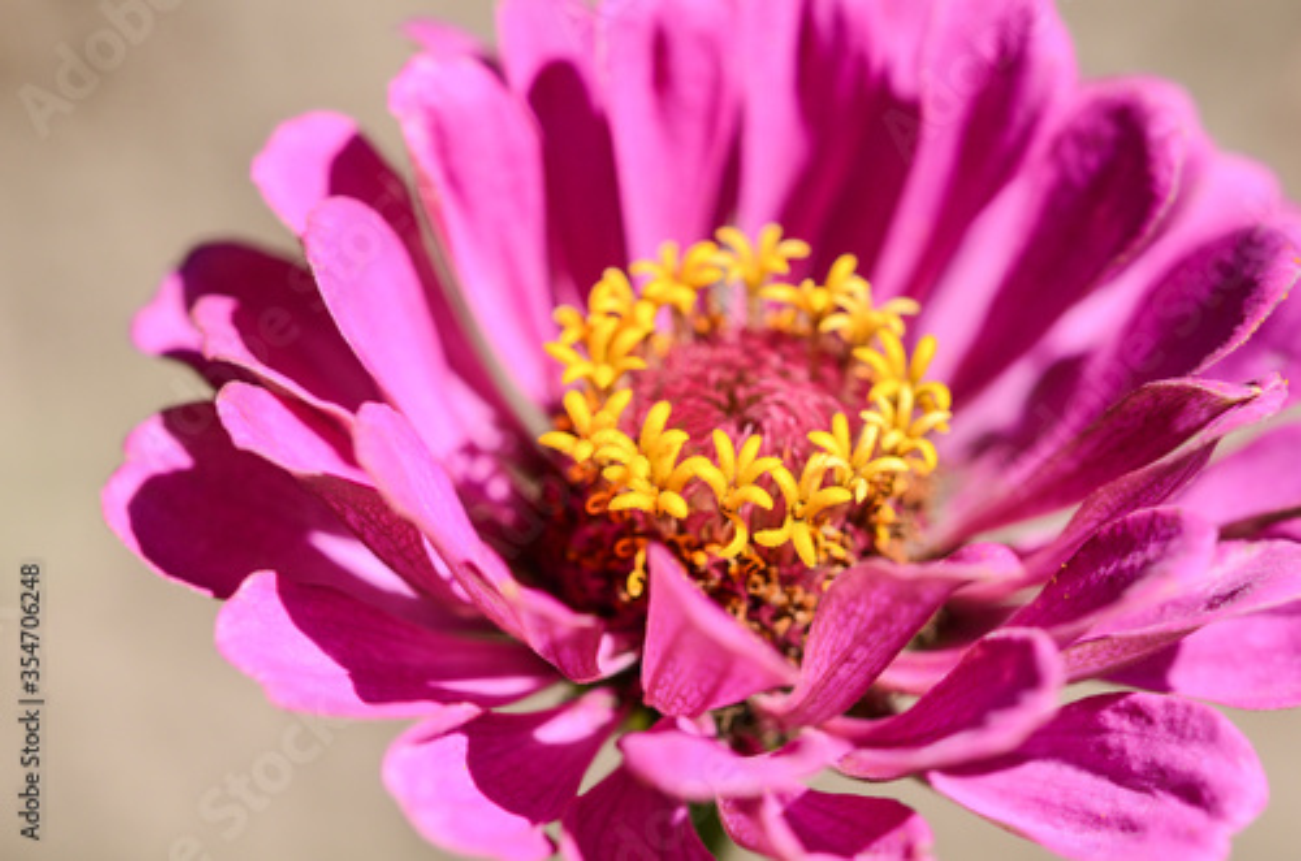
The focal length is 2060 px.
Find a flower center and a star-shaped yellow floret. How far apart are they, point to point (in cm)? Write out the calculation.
Flower center: pixel (740, 430), depth ≈ 10.8 cm
Star-shaped yellow floret: pixel (735, 485), depth ≈ 10.5 cm
Difference in the image plane ≈ 0.3 cm
Depth difference = 10.8 - 10.5 = 0.3 cm
Straight-line distance = √(difference in the image plane² + depth difference²) = √(0.3² + 0.3²) = 0.4 cm
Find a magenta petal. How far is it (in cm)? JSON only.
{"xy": [485, 204], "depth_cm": 11.5}
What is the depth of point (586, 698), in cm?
10.5
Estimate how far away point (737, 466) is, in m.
0.104
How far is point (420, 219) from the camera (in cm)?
11.4
